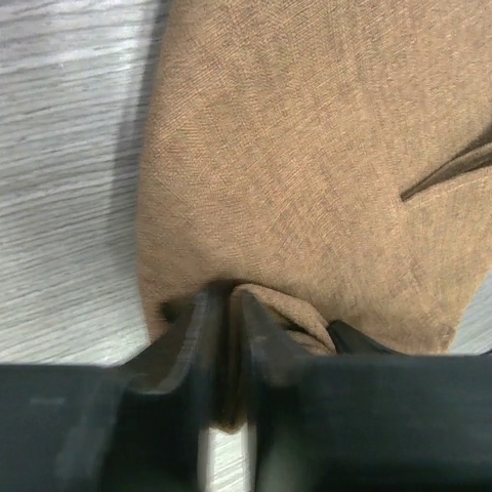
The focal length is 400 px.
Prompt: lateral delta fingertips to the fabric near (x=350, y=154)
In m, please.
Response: right 0.053

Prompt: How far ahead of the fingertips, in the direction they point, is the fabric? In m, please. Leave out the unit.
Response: 0.060

